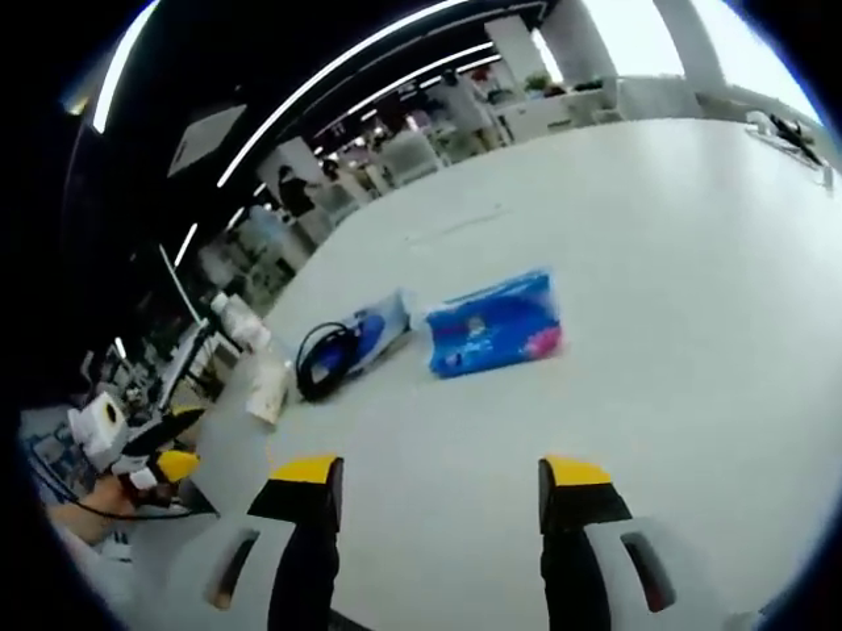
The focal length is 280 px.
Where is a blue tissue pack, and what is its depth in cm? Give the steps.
Position in the image: (501, 325)
Opposite edges: (433, 339), (556, 309)
Size in the image = sqrt((556 - 433)**2 + (339 - 309)**2) = 127 px
Actual size ~ 12.4 cm
Depth = focal length * actual size / size in the image = 280 * 12.4 / 127 = 27.3 cm
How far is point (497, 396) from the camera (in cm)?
22.2
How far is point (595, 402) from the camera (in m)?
0.175
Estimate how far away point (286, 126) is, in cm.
326.3
